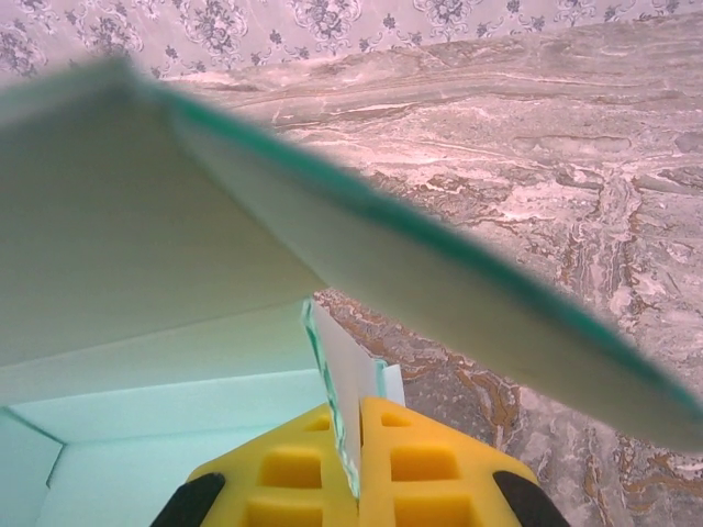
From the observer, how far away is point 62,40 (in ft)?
1.473

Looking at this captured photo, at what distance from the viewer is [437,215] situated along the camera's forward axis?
247mm

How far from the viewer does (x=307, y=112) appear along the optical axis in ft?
1.155

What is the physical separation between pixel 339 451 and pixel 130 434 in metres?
0.138

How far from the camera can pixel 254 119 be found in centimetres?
35.8

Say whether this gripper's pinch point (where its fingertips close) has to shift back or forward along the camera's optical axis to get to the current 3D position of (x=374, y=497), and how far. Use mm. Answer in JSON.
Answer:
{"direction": "back", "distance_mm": 35}

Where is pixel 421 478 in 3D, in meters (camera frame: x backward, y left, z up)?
(-0.073, -0.012, -0.037)

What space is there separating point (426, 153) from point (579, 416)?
0.188m

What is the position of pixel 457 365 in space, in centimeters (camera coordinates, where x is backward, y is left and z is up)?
(-18.5, -4.5, -4.4)

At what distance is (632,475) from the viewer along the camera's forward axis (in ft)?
0.484

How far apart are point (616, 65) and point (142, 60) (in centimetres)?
45.5

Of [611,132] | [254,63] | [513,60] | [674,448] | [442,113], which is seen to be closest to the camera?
[674,448]

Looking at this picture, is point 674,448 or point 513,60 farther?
point 513,60

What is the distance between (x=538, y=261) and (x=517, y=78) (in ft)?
0.636

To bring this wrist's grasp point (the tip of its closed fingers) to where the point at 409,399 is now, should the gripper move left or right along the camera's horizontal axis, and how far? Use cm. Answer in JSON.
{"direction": "right", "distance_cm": 2.2}

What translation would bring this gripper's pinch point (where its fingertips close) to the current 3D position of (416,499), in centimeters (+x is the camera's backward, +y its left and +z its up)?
(3.4, -0.8, 0.3)

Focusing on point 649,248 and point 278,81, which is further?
point 278,81

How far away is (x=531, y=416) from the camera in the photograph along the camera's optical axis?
0.166 meters

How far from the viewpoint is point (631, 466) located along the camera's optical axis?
15.0 cm

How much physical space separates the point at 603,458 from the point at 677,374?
0.154 ft

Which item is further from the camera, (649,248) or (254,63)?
(254,63)

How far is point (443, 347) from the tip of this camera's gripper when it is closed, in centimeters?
10.6

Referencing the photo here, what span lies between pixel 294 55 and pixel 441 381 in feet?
1.277

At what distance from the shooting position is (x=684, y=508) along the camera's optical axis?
0.457 ft

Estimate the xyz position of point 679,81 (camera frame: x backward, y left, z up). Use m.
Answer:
(-0.301, -0.231, 0.129)

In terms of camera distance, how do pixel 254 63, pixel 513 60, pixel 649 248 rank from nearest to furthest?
pixel 649 248
pixel 513 60
pixel 254 63

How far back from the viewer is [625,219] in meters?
0.225
